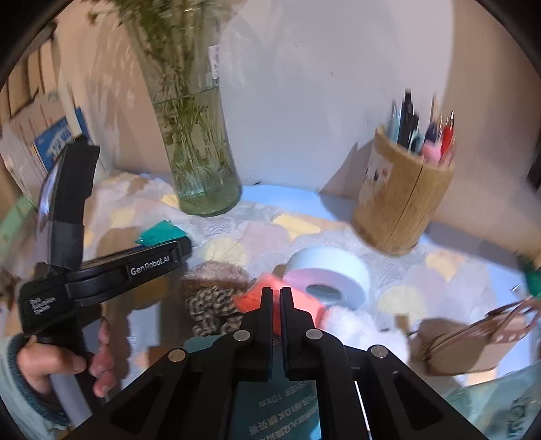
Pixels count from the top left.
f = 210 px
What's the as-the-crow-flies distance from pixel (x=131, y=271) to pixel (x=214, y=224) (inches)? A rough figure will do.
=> 6 in
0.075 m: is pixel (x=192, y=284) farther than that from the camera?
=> yes
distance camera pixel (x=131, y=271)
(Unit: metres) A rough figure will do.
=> 0.10 m
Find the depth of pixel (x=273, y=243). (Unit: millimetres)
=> 220 mm
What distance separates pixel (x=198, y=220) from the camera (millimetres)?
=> 249 mm
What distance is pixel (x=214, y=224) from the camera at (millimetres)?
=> 243 mm
